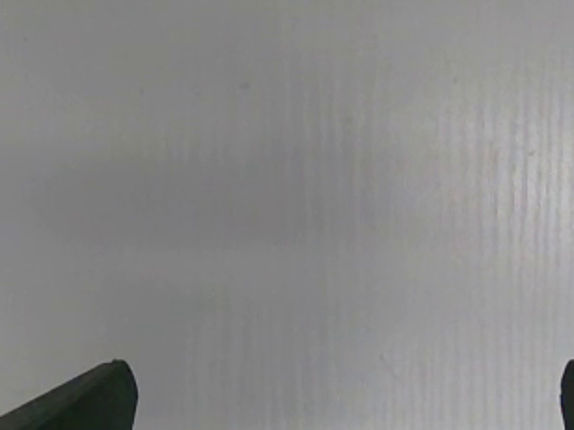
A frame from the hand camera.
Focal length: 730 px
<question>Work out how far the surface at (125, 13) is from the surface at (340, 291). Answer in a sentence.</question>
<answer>I'd say 113 mm.</answer>
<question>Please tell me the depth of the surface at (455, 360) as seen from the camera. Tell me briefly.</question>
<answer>Roughly 246 mm.</answer>
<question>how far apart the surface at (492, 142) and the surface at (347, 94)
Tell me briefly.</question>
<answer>Looks like 50 mm.</answer>
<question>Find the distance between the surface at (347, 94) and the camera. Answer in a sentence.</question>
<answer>It's 241 mm away.</answer>
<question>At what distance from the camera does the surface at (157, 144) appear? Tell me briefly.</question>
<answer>About 249 mm.</answer>
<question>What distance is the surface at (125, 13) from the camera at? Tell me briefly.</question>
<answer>Approximately 246 mm.</answer>
